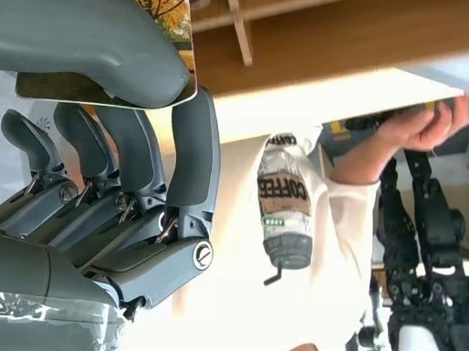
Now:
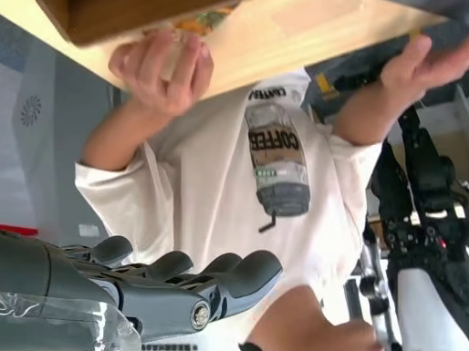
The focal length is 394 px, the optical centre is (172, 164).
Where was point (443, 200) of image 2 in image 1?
[452, 256]
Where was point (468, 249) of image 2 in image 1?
out of view
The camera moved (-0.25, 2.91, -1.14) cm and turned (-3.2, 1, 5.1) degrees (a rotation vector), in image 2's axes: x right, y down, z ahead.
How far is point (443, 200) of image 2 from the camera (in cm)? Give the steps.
Same point in image 1: (452, 256)
Lens distortion: small
Without the rotation = (452, 256) rotated by (3.2, -1, -5.1) degrees = (445, 208)
Parallax in y = 208 - 200 = 8 px, too small to triangulate
Depth ≈ 140.9 cm
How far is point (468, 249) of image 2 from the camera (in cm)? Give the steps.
Same point in image 1: out of view, so can't triangulate
Depth ≈ 127.7 cm
